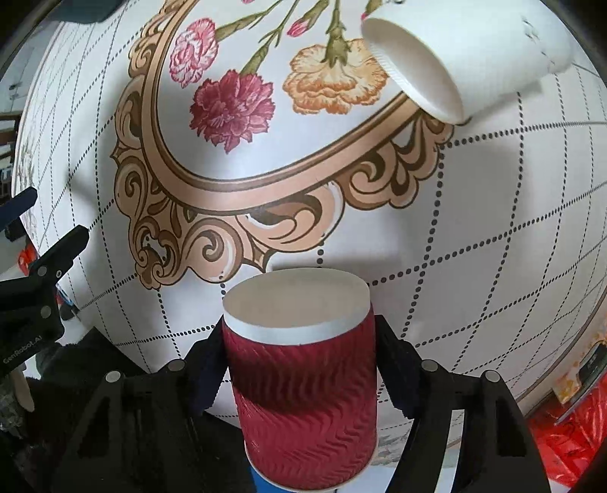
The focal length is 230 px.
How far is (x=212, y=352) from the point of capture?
0.08 m

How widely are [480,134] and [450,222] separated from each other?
4.4cm

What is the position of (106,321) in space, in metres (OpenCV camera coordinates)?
(-0.181, 0.059, 0.154)

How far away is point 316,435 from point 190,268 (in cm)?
10.1

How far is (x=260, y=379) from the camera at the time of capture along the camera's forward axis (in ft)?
0.24

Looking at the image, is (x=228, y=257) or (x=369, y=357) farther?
(x=228, y=257)

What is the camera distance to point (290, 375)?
0.07 meters

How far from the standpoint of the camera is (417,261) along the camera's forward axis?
9.6cm

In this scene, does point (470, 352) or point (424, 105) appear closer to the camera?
point (424, 105)

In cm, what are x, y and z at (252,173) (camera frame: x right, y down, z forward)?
(-2.1, -3.6, 9.3)

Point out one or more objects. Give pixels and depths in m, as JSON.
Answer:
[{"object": "red ribbed paper cup", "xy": [303, 383], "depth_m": 0.071}]

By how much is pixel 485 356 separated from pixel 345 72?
0.593 ft

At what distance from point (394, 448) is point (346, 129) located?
27.2 cm

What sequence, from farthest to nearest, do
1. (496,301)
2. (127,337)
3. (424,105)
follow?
(127,337) > (496,301) > (424,105)

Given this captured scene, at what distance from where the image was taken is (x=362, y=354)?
0.256 feet

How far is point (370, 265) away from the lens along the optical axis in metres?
0.10

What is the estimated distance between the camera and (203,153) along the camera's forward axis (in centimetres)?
9.2

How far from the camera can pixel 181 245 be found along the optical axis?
0.11 meters
